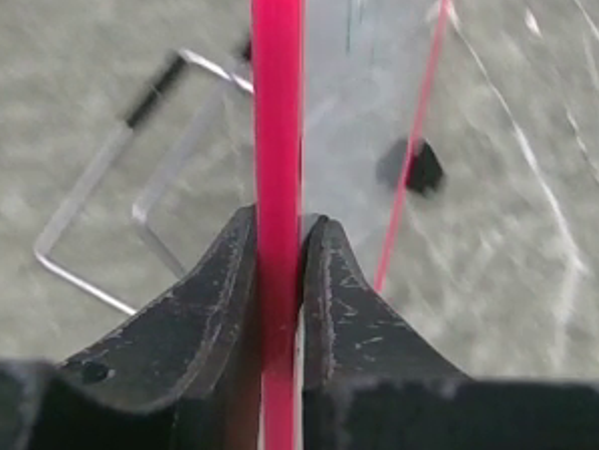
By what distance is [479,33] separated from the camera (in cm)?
52.5

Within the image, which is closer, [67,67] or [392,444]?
[392,444]

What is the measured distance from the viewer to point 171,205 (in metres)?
0.444

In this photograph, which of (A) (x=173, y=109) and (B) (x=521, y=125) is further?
(B) (x=521, y=125)

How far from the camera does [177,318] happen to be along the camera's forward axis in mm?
97

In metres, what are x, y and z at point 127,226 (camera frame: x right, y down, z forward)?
(-0.094, 0.000, 0.436)

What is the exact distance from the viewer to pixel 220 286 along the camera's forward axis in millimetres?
108

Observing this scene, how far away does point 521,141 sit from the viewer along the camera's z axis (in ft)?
1.634

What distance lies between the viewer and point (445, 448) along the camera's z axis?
0.034 metres

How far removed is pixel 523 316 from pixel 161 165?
22.4 cm

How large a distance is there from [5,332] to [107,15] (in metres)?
0.202

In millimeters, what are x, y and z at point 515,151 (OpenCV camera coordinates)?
(137, -47, 495)

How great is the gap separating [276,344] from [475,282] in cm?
35.6

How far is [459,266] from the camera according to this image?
1.506ft

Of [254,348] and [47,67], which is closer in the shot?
[254,348]

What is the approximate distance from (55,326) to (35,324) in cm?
1.0

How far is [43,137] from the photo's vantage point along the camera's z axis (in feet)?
1.464

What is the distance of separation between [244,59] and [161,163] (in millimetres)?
88

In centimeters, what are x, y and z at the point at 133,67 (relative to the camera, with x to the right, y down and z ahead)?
(-10.0, -9.6, 47.2)

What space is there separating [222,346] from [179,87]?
40.0 centimetres

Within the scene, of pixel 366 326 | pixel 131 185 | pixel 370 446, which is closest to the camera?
pixel 370 446

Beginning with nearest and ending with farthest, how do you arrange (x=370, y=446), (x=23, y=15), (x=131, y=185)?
(x=370, y=446) → (x=131, y=185) → (x=23, y=15)

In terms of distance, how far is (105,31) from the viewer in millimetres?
478
